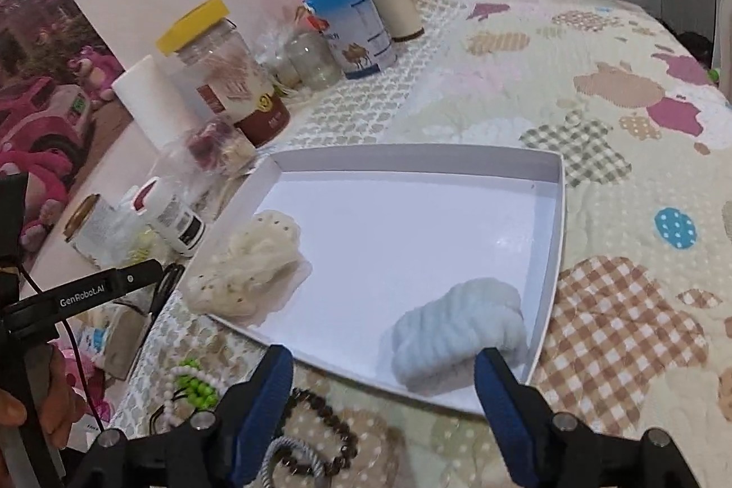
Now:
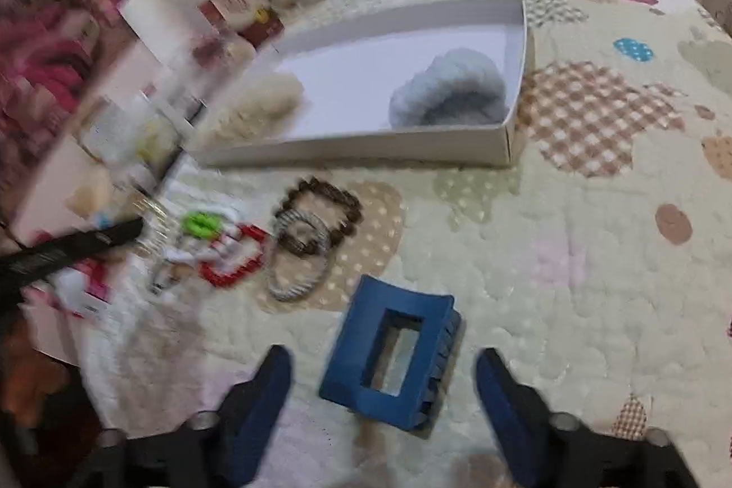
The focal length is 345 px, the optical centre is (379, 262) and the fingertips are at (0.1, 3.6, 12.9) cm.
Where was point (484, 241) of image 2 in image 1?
out of view
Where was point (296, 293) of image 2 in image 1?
out of view
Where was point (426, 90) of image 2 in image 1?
[433, 358]
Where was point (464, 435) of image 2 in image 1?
out of view
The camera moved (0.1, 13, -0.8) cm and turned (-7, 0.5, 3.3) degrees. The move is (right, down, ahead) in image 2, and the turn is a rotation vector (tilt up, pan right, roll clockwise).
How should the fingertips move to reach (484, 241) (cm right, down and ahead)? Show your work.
Same point in image 1: out of view, so can't triangulate
Estimated depth: about 18.5 cm
Right of the camera: about 5.8 cm
Down from the camera: about -1.2 cm
Offset = (right, down, depth) - fingertips = (5.8, -1.2, 18.5) - (0.1, 3.6, 12.9) = (5.7, -4.8, 5.6) cm
Between the fingers? no
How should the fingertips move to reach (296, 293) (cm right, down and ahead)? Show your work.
Same point in image 1: out of view, so can't triangulate
Estimated depth: about 21.3 cm
Right of the camera: about -5.3 cm
Down from the camera: about 1.9 cm
Offset = (right, down, depth) - fingertips = (-5.3, 1.9, 21.3) - (0.1, 3.6, 12.9) = (-5.4, -1.7, 8.4) cm
Between the fingers? no
